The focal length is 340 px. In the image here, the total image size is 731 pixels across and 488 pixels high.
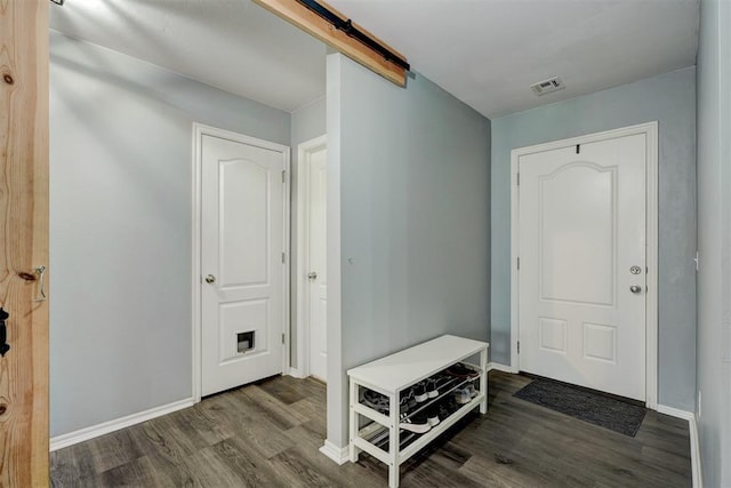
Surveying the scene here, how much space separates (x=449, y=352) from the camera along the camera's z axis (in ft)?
7.33

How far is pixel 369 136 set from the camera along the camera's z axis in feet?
6.90

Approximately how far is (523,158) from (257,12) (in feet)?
8.30

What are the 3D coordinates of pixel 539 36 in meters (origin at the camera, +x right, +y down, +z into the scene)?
(1.06, -1.27, 2.04)

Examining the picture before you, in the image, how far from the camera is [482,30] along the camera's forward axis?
200cm

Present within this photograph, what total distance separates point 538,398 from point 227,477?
230 centimetres

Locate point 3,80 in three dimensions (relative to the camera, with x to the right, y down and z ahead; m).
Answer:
(-0.95, -0.43, 0.89)

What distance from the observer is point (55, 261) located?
1.99 meters

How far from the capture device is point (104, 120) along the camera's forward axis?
2.18 metres

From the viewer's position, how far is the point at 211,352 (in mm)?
2701

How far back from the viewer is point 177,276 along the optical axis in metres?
2.50

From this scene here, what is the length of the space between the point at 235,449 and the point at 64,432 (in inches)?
41.3

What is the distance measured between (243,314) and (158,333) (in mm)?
661

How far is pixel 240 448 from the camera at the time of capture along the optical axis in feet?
6.59

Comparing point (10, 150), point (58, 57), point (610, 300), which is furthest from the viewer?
point (610, 300)

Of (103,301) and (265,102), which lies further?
(265,102)

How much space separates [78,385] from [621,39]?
398 cm

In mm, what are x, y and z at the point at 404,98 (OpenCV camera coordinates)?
(279, -1028, 2377)

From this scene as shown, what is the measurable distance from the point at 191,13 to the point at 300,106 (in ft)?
4.17

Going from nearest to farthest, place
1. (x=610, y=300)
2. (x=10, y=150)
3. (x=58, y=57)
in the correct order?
(x=10, y=150) → (x=58, y=57) → (x=610, y=300)

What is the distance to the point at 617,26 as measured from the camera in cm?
196

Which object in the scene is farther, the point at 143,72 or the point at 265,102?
the point at 265,102

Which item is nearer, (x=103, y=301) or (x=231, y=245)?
(x=103, y=301)
